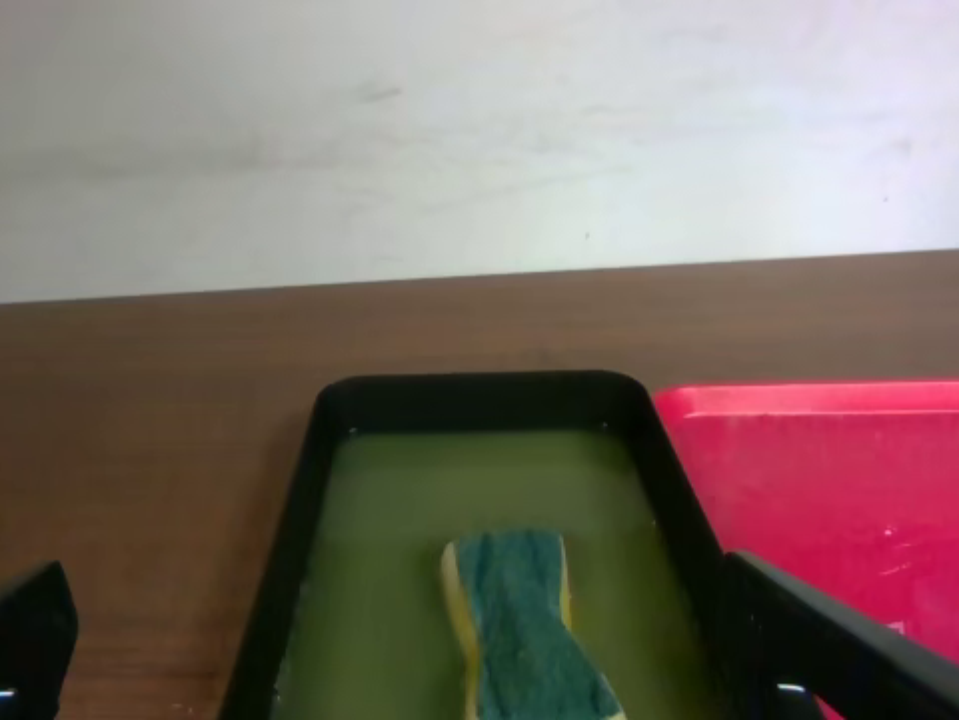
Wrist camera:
How far past the fingertips, in the pointing direction, is the tray at (864, 479)?
approx. 0.212m
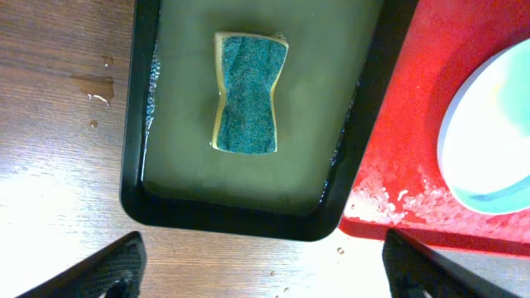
How far past the fingertips, in the pointing direction, is the tray at (177, 212)?
approx. 0.123m
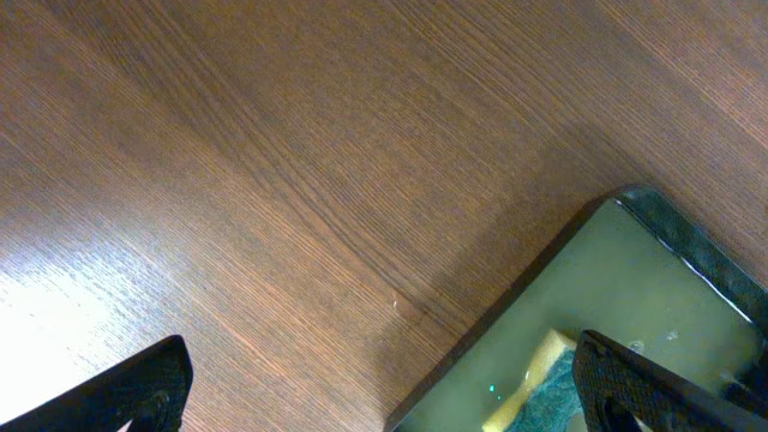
How far past the fingertips, in the pointing direction, is the yellow sponge at (556, 342)?
approx. 0.151m
